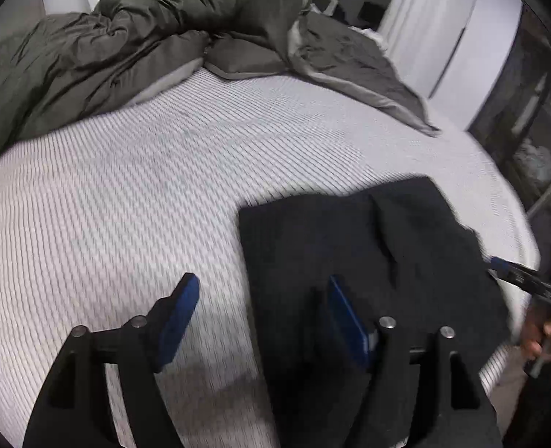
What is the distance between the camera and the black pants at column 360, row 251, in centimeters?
about 21.1 cm
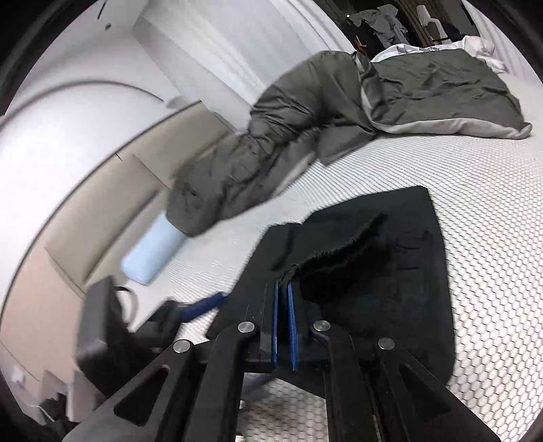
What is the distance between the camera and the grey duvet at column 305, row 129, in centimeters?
about 70.8 cm
